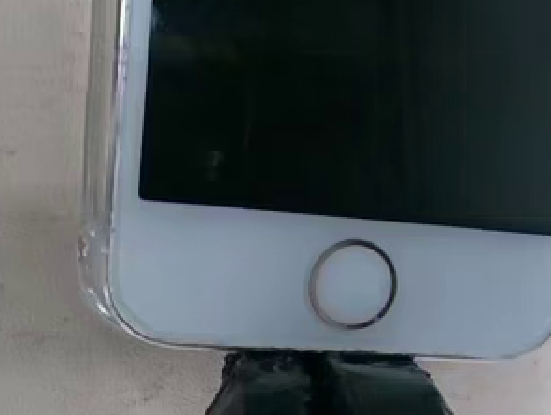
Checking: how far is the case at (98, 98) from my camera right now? approx. 3 inches
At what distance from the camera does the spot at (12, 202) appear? approx. 3 inches
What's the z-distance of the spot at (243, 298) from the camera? approx. 3 inches
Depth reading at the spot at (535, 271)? approx. 3 inches
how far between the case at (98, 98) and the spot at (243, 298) approx. 1 inch
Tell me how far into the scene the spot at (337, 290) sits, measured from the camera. approx. 3 inches
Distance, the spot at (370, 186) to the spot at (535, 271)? approx. 1 inch
